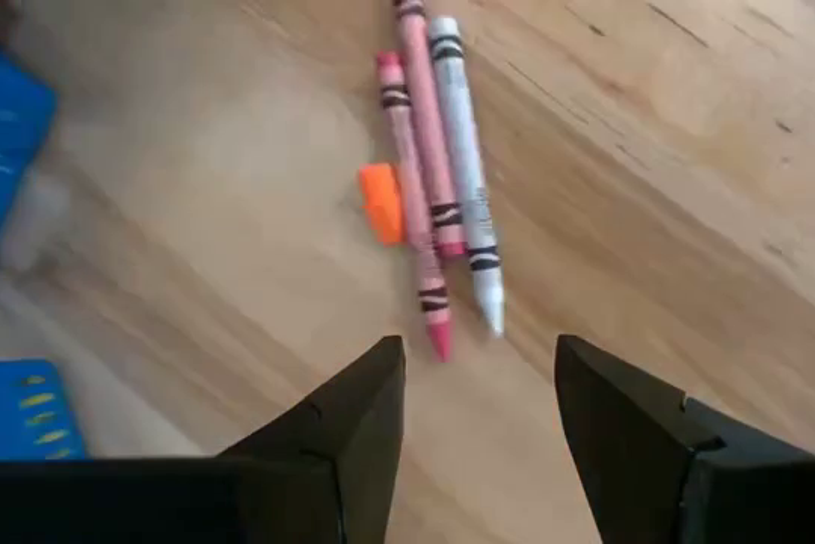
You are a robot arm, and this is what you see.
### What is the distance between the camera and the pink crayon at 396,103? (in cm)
14.7 centimetres

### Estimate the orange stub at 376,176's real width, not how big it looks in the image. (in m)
0.011 metres

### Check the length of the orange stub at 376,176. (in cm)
2.5 centimetres

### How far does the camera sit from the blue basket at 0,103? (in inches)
6.0 inches

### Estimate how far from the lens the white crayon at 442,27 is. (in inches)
5.6 inches

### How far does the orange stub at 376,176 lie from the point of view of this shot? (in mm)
149 millimetres

